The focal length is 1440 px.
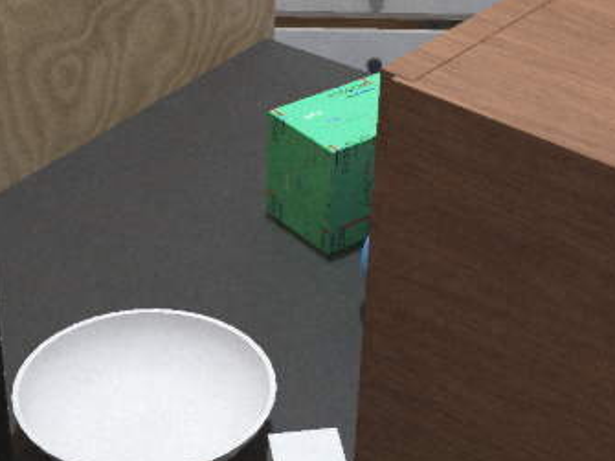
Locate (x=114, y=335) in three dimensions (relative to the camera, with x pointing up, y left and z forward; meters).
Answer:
(-0.058, 0.106, 0.803)

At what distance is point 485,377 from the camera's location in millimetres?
581

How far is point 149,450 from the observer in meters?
0.752

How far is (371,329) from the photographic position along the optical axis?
617 millimetres

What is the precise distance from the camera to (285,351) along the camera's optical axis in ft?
2.725

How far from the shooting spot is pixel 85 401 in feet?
2.563

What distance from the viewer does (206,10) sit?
1.091m

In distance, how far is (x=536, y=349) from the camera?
0.557 meters

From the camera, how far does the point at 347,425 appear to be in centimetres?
77.8

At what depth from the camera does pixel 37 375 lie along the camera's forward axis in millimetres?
769
